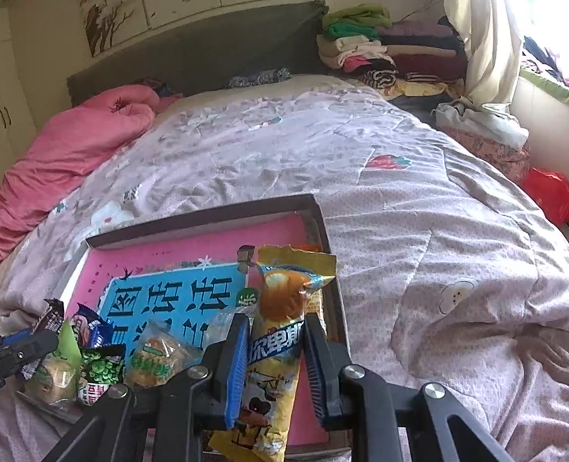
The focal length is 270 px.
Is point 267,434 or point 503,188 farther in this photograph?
point 503,188

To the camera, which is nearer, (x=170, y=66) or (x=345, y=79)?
(x=345, y=79)

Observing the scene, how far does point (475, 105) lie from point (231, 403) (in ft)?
5.251

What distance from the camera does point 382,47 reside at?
4.129 ft

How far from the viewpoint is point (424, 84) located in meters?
1.265

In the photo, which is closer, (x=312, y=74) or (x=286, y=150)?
(x=286, y=150)

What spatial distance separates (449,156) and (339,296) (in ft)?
1.224

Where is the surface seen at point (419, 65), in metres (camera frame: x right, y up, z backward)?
(0.827, 1.036, -1.259)

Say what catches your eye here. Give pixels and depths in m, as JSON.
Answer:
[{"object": "dark-rimmed pink tray", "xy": [273, 232], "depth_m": 0.268}, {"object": "yellow cake packet", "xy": [269, 376], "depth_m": 0.103}]

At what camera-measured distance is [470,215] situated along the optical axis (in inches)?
9.34

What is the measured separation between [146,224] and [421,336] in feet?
1.004

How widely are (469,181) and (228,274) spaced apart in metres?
0.331

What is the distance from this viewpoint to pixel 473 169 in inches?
12.98

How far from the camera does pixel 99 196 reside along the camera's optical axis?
18.27 inches

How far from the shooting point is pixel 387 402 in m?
0.059

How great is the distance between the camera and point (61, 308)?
6.21 inches

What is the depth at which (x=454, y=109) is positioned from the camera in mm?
1116

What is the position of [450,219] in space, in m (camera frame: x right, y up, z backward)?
(0.169, 0.014, -0.234)
